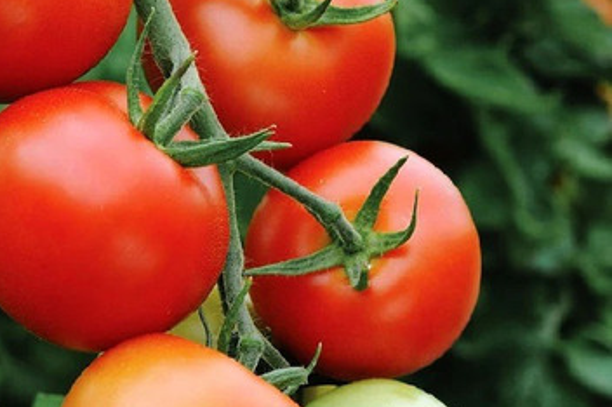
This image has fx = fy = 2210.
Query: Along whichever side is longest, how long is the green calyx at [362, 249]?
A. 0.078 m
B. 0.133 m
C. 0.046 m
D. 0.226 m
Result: C.
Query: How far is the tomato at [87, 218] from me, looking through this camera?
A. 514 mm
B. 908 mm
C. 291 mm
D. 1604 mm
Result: A.
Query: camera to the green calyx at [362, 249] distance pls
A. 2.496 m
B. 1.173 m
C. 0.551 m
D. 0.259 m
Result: C.
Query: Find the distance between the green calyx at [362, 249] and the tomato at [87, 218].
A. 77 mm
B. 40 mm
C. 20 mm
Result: A.
